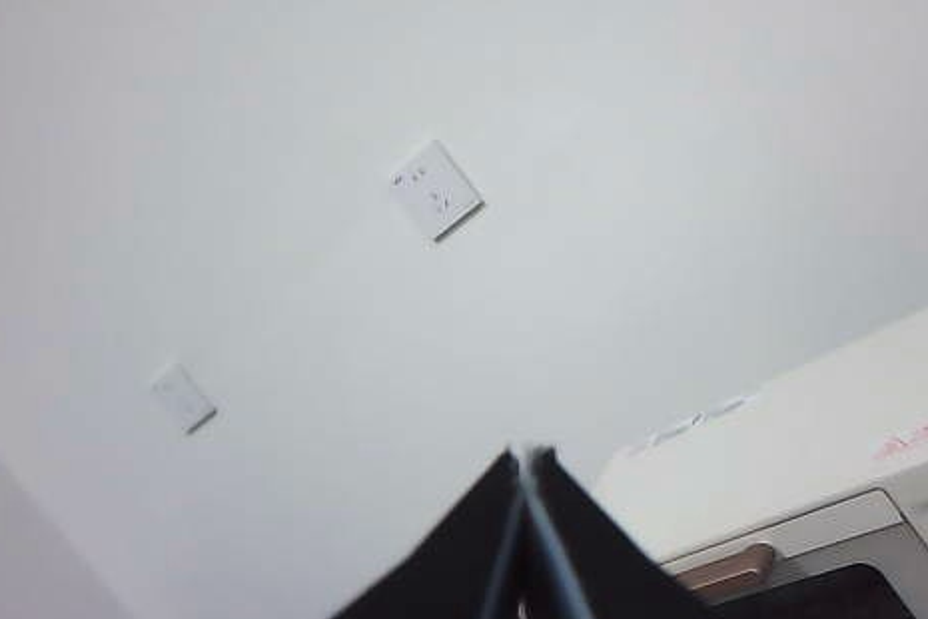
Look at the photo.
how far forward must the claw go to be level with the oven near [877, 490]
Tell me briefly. The oven near [877, 490]: 30.4 centimeters.
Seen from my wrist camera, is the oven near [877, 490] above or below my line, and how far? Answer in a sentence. The oven near [877, 490] is 20.3 centimeters down.
